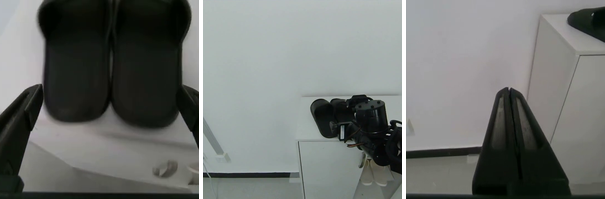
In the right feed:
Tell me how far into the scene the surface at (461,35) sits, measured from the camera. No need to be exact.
about 54 cm
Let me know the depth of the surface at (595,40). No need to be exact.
about 38 cm
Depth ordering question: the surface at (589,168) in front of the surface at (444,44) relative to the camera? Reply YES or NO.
NO
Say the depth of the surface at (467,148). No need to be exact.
about 86 cm
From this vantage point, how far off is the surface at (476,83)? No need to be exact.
about 65 cm
